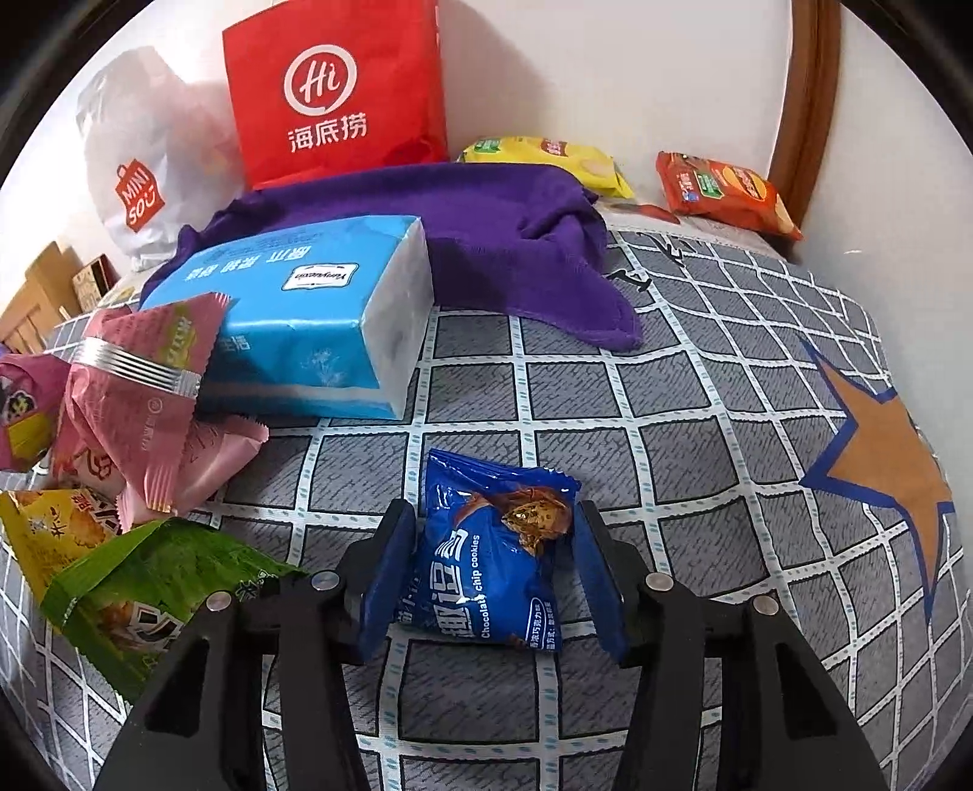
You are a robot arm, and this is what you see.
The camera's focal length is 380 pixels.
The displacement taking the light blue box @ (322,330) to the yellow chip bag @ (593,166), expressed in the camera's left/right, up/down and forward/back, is 0.158 m right, 0.234 m up and 0.216 m forward.
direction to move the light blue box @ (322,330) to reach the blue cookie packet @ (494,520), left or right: right
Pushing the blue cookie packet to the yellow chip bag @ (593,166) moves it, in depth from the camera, farther
